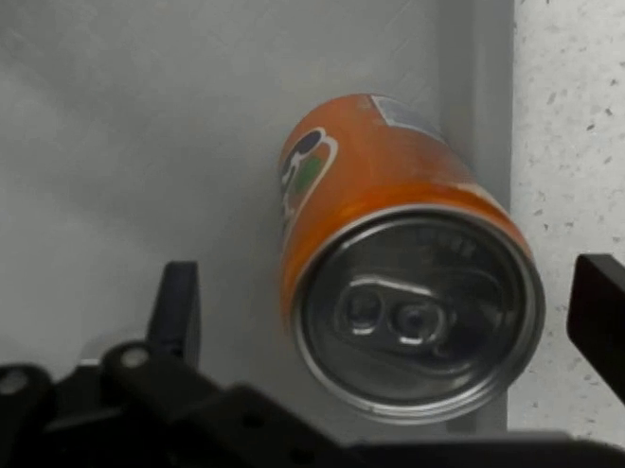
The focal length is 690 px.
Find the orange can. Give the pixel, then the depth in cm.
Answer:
[401,263], 14.7 cm

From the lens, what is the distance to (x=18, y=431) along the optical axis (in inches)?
3.65

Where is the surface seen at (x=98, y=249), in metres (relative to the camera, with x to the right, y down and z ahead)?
(-0.080, 0.006, 0.253)

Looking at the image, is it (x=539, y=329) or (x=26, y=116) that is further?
(x=26, y=116)

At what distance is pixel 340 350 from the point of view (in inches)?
6.08

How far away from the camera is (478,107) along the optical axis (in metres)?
0.223

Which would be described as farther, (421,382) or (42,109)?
(42,109)

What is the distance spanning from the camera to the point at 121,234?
251 mm

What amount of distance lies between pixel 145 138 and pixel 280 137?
0.156 feet

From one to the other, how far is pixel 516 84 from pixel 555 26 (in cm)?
2.2

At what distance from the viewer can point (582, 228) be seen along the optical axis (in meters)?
0.261

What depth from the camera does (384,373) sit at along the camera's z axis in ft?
0.517

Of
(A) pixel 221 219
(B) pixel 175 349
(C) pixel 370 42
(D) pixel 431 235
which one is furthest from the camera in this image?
(A) pixel 221 219

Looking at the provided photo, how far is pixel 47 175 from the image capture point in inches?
9.49

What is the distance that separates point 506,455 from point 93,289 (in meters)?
0.198

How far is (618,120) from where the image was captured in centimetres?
24.5

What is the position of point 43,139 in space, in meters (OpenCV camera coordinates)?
(-0.095, -0.033, 0.236)

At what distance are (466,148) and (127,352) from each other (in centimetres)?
15.3
